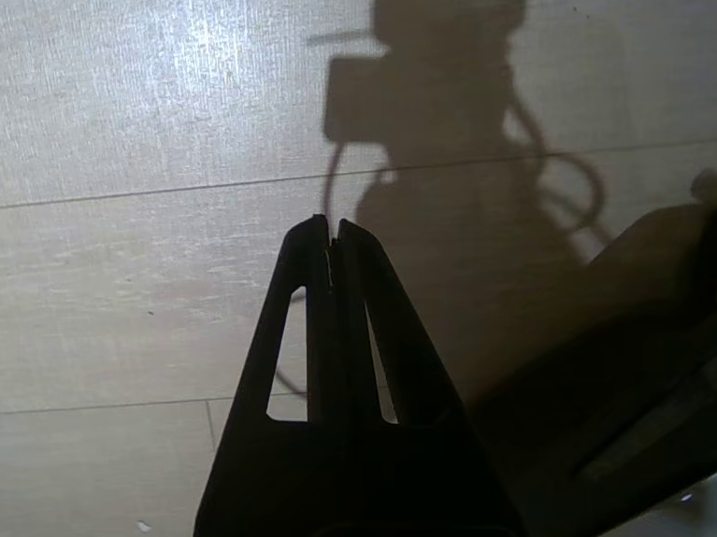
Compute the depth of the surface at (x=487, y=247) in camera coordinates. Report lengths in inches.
20.4 in.

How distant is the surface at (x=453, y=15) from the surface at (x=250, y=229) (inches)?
8.7 in.

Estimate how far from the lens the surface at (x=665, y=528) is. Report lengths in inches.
12.5 in.

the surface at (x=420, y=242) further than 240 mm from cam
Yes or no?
Yes.

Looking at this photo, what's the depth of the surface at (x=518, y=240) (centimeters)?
51.9 cm.

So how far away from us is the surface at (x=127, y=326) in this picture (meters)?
0.515 m.

